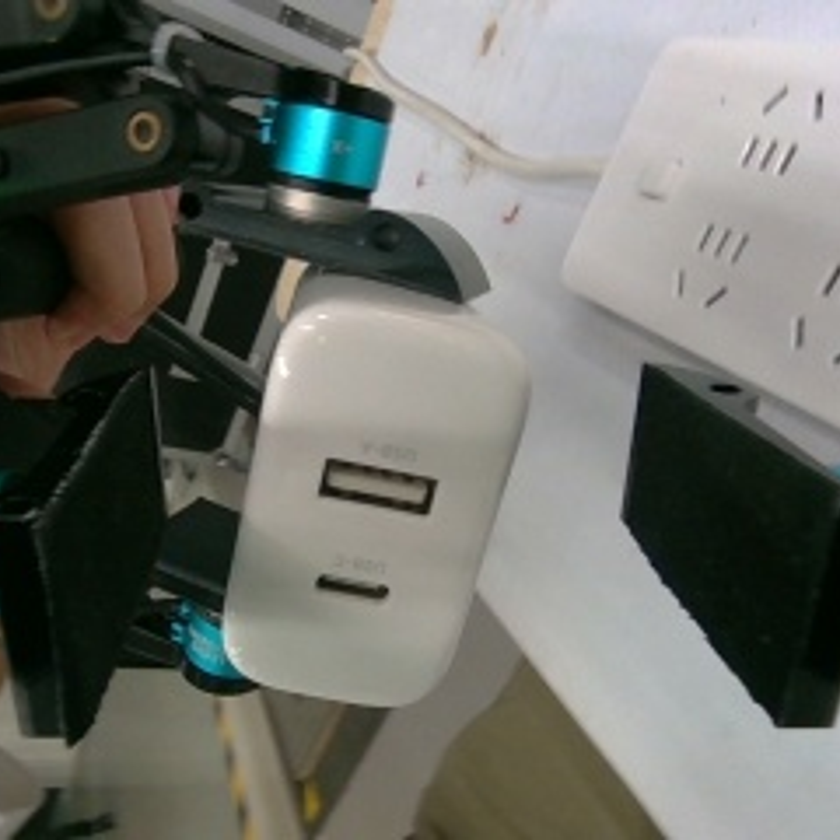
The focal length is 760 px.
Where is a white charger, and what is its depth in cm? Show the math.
Position in the image: (397, 383)
Edges: (315, 695), (424, 296)
Apparent size = √((424 − 315)² + (695 − 296)²) = 414 px
Actual size ≈ 6.3 cm
Distance from the camera = focal length × actual size ÷ apparent size = 760 × 6.3 ÷ 414 = 11.6 cm
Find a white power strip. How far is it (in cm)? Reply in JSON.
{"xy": [824, 225], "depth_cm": 18.9}
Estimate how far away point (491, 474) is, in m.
0.111
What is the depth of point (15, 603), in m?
0.070
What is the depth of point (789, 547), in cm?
7.5
